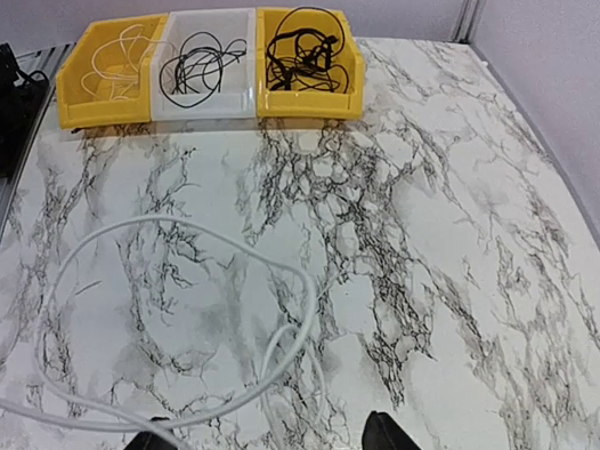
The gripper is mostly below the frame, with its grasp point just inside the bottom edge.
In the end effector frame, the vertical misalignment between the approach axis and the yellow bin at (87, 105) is 0.04 meters up.
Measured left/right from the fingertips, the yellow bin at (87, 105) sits 0.21 meters left.
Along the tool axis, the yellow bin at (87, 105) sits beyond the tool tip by 0.38 meters.
